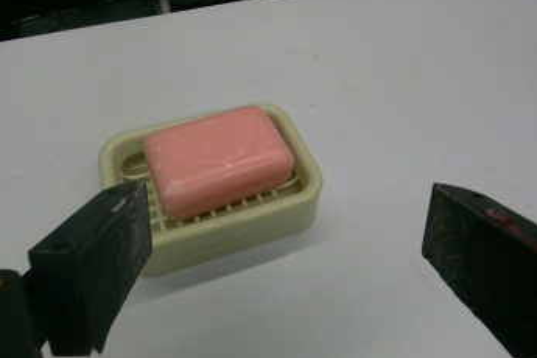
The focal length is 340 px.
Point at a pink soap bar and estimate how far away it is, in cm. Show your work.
Position in the image: (220, 159)
Endpoints: (155, 181), (279, 136)
Span in the image = sqrt((279 - 155)^2 + (181 - 136)^2) = 132 px
True span ≈ 7.4 cm
Distance from the camera = focal length * true span / span in the image = 340 * 7.4 / 132 = 19.1 cm
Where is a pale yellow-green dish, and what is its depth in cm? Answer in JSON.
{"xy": [271, 215], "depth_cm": 18.4}
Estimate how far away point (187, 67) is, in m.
0.303
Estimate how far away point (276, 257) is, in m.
0.199
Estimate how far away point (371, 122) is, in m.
0.270
